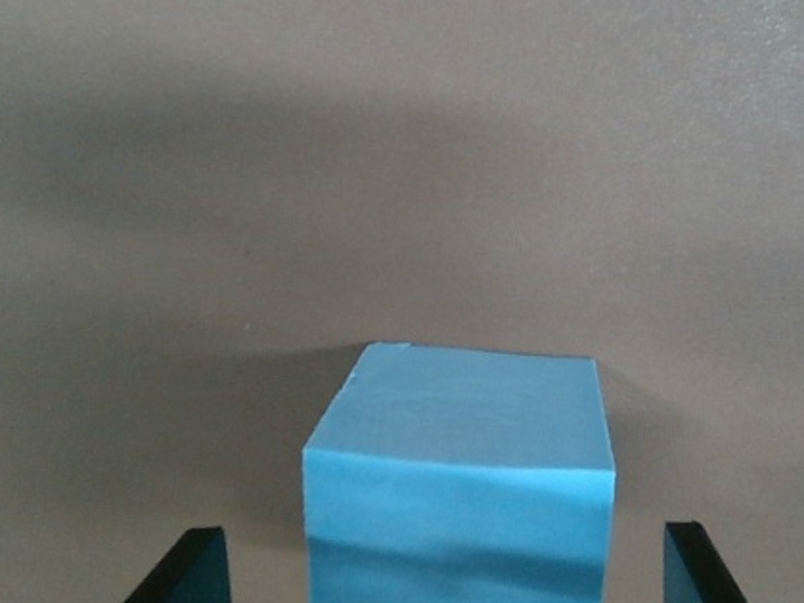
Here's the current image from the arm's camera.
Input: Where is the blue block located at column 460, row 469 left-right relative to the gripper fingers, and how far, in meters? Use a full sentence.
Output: I need to move sideways to line up with the blue block, and the move is 0.004 m to the right.
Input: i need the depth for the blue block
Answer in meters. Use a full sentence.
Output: From the lens, the blue block is about 0.132 m away.
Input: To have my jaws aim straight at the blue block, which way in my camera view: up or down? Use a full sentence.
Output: Seen from the hand camera, aiming at the blue block calls for a shift up.
